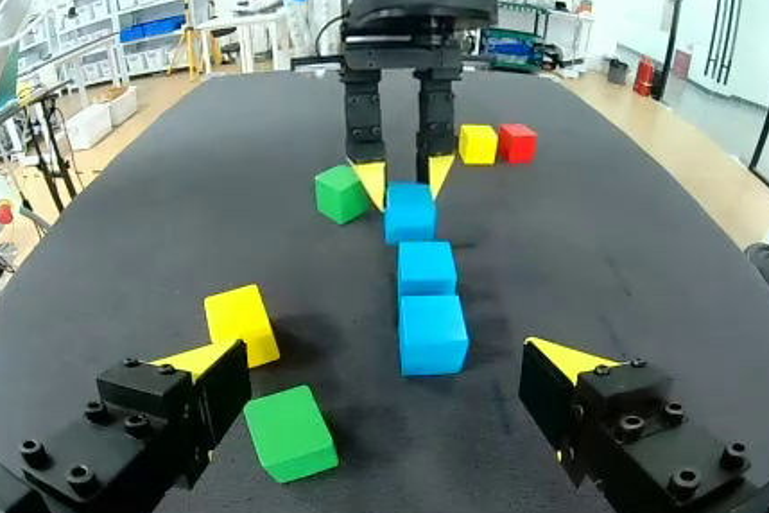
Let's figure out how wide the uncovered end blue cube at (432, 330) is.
Something like 0.032m.
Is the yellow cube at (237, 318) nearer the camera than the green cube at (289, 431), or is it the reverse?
That would be the green cube.
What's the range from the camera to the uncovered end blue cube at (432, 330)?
The depth is 0.168m.
